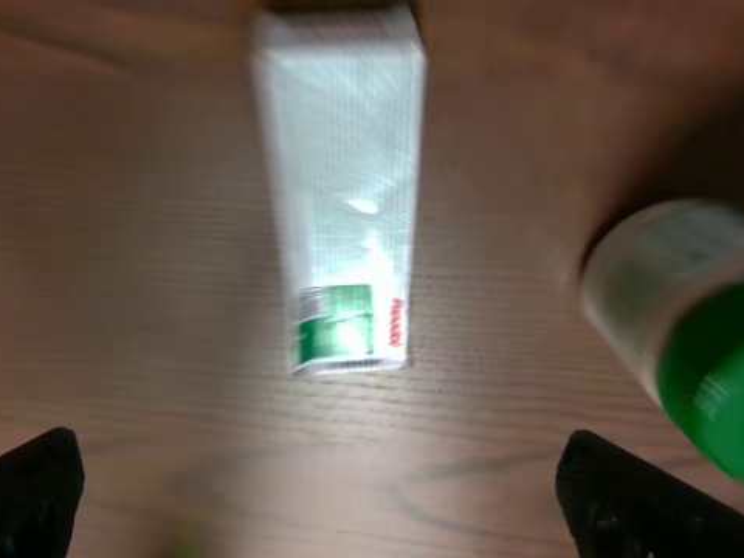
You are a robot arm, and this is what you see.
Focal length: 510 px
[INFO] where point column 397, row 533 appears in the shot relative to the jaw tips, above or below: below
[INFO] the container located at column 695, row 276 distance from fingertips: 14.5 cm
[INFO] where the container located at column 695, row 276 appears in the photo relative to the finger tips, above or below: above
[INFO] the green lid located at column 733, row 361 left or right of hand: right
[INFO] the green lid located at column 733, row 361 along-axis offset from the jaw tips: 4.3 cm
